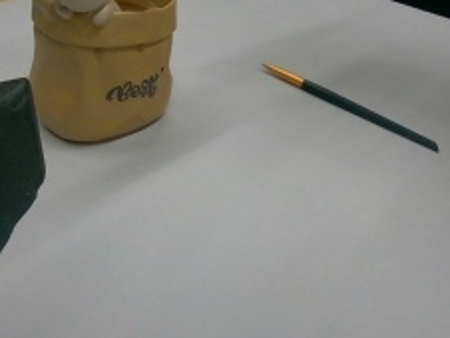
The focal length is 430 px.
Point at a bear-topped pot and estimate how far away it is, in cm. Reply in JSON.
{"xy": [100, 78], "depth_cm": 22.9}
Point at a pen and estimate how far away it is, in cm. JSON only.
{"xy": [309, 86], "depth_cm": 34.4}
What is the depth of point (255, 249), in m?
0.201
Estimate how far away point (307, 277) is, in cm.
19.1
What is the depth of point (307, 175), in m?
0.255
